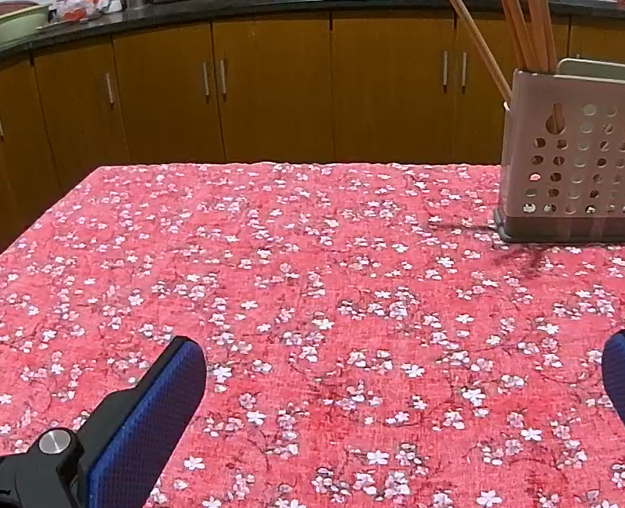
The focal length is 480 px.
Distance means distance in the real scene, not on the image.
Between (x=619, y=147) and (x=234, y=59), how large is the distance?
1313mm

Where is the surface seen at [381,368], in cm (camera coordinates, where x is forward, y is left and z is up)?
(27.3, -3.9, -6.8)

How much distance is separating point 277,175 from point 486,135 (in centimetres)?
114.9

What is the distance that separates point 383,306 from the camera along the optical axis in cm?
32.1

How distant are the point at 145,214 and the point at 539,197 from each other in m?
0.36

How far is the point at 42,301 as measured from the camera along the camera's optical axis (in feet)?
1.14

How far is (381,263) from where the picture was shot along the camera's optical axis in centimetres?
36.3

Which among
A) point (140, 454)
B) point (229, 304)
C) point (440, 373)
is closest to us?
point (140, 454)

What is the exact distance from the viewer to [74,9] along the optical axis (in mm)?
1722

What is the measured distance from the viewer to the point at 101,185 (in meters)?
0.53

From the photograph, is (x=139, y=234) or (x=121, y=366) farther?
(x=139, y=234)

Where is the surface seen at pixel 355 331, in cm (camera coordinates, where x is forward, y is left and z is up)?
(30.4, -2.6, -4.9)

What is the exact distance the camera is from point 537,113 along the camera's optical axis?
30.5 cm

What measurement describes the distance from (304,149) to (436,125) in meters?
0.44

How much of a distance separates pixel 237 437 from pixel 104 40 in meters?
1.57

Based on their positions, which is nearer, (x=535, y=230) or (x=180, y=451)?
(x=180, y=451)

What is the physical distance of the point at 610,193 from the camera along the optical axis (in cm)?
33.1

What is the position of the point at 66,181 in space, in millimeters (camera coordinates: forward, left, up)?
(1727, 1001, 255)

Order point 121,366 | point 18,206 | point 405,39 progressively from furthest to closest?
point 18,206, point 405,39, point 121,366

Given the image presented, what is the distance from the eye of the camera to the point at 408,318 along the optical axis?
30.7cm

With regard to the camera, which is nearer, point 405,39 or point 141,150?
point 405,39

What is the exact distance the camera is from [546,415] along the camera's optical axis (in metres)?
0.23

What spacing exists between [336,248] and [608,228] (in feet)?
0.76
